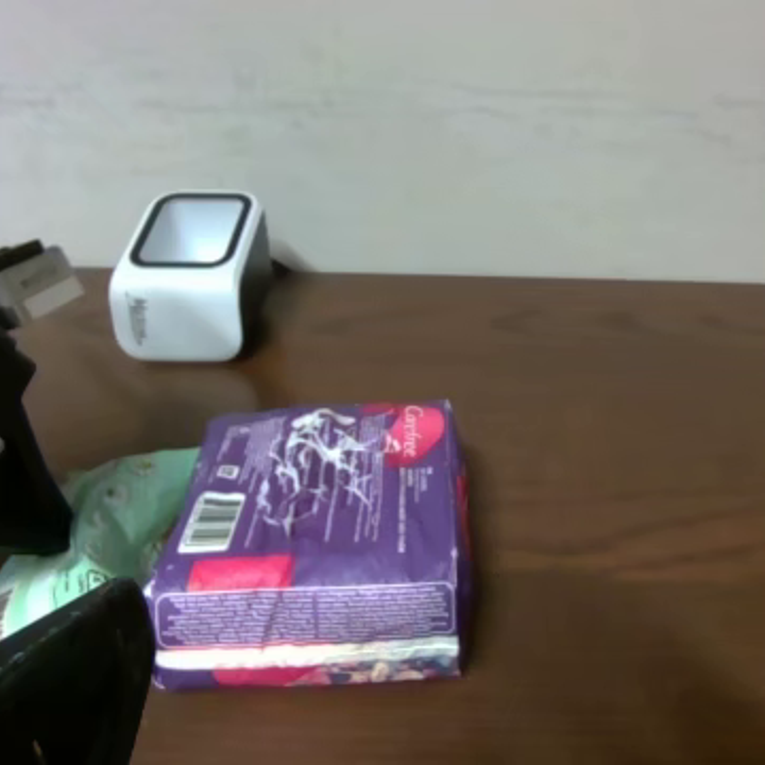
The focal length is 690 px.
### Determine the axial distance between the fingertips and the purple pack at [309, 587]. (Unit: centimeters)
11.8 cm

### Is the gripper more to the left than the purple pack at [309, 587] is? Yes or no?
no

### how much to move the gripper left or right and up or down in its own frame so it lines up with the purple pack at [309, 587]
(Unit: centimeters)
left by 6.3 cm / down by 9.6 cm

